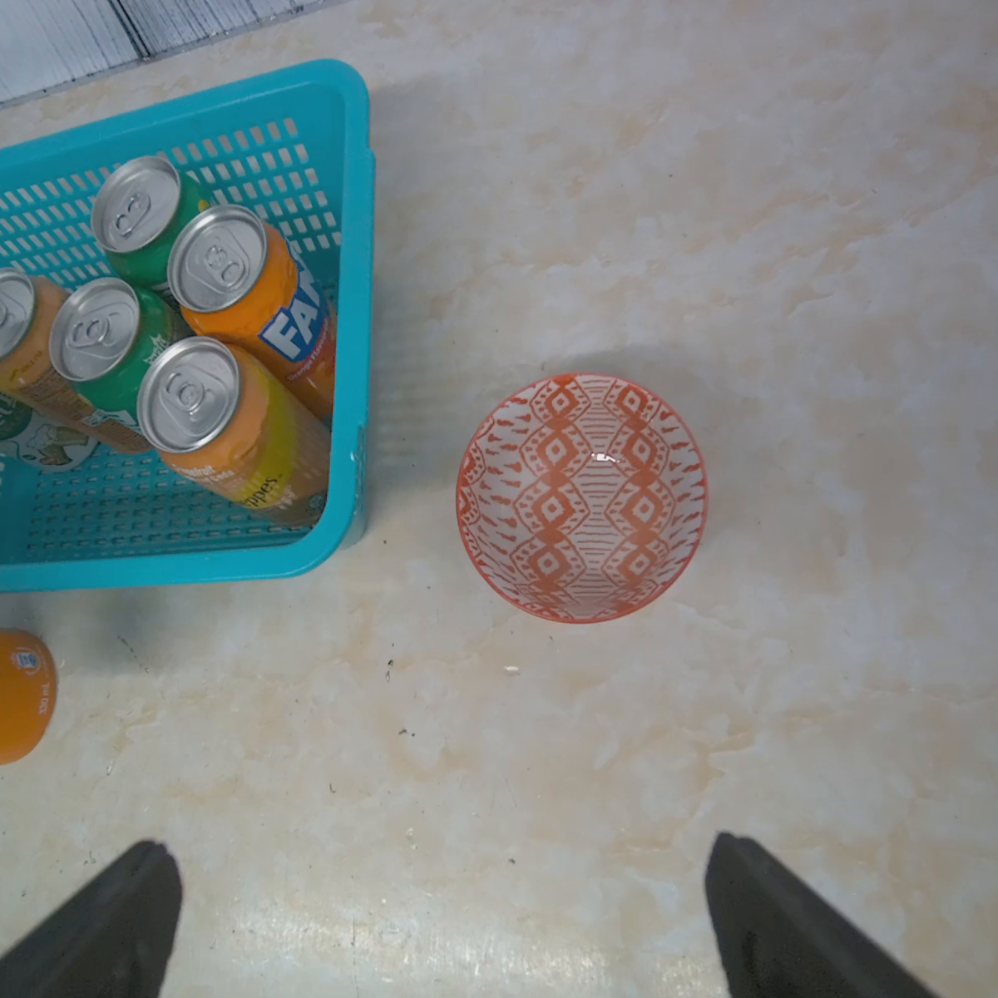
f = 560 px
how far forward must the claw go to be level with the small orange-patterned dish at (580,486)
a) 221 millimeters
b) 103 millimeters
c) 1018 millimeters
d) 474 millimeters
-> a
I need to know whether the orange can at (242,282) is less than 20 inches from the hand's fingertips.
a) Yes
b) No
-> a
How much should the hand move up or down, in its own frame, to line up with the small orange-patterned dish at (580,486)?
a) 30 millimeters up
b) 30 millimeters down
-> b
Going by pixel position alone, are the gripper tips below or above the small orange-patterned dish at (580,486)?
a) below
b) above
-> a
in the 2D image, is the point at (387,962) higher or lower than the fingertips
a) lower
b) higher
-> a
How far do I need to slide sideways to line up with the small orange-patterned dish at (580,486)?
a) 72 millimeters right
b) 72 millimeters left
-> a
